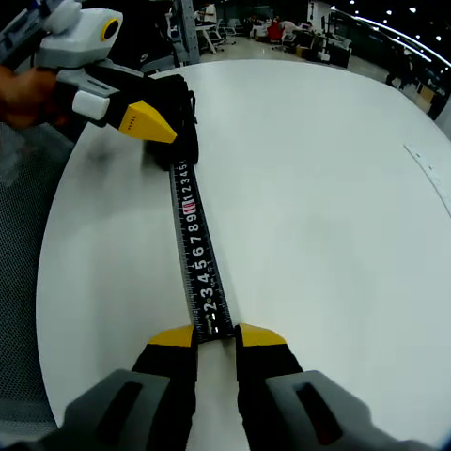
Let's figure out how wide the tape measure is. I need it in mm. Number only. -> 23
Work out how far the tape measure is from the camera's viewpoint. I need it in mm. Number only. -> 124
